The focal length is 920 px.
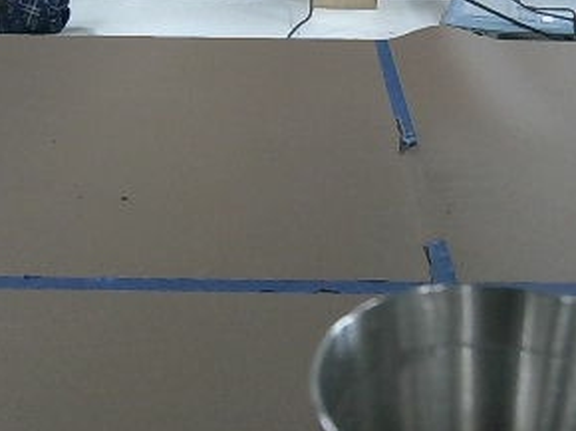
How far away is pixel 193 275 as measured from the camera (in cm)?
38.0

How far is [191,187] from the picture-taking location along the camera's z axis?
18.21 inches

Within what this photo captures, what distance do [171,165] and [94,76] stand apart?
7.30 inches

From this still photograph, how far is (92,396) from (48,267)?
0.312 feet

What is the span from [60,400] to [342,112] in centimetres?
31.1

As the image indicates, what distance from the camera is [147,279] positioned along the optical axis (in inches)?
14.89

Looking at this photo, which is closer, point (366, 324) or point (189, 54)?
point (366, 324)

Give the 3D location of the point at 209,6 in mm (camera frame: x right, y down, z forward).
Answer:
(-114, -303, 1323)

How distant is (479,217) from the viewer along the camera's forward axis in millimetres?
430

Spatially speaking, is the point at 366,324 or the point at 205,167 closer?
the point at 366,324

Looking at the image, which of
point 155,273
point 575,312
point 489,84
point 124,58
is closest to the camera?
point 575,312

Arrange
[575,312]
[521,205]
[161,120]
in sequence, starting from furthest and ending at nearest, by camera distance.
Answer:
[161,120] → [521,205] → [575,312]

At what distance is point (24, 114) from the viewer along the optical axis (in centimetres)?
56.5

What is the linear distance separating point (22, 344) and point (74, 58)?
38.4cm

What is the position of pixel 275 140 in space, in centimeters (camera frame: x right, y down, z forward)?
(-0.7, -4.3, 52.5)

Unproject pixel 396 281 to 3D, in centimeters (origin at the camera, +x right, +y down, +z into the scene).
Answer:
(4.4, 2.6, 37.6)

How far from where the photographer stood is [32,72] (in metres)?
0.646

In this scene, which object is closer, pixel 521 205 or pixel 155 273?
pixel 155 273

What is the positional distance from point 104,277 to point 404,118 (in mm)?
243

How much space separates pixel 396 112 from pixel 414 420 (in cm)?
44.7

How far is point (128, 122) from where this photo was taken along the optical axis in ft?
1.804

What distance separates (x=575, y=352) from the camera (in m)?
0.127

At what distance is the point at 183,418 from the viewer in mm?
297
